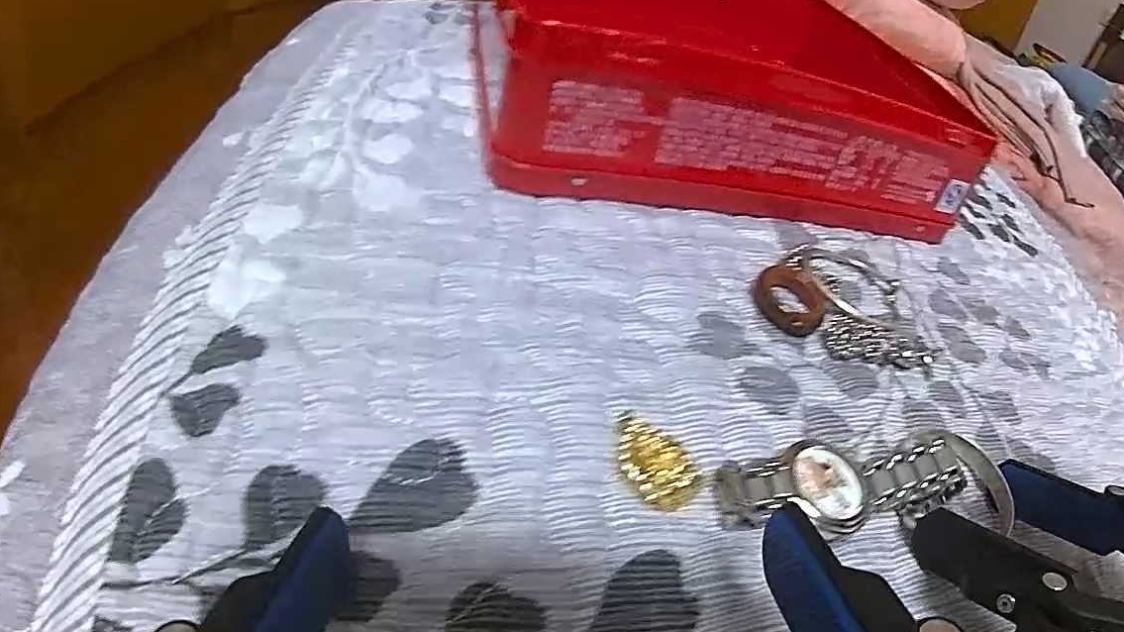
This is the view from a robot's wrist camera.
Operator: In the picture, if the gold pendant slid a little to the right, would the sideways gap between the gold pendant and the silver watch widen?
Robot: no
Operator: Someone faces the lens and wants the silver watch. Starting from the gold pendant, which way should they reach, their right or left?
Robot: left
